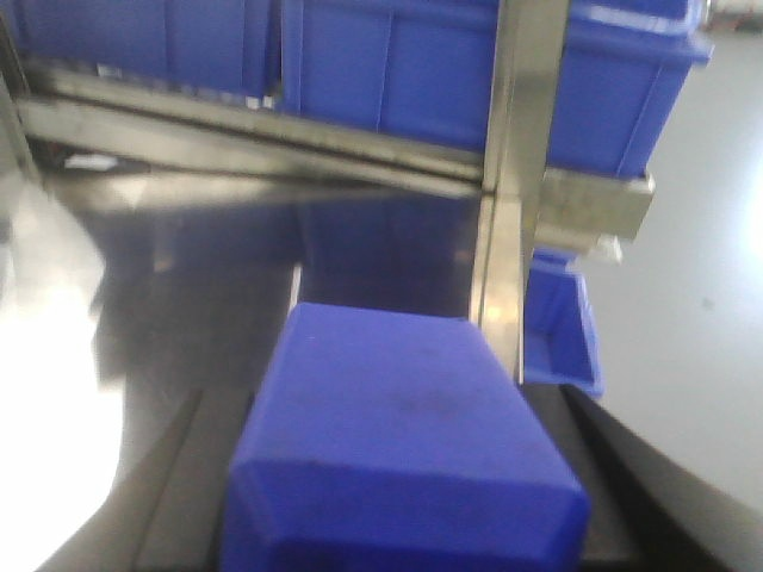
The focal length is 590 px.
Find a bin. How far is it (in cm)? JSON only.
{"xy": [394, 452], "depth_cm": 7.3}
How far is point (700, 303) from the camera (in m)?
1.71
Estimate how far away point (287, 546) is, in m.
0.06
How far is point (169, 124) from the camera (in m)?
0.71
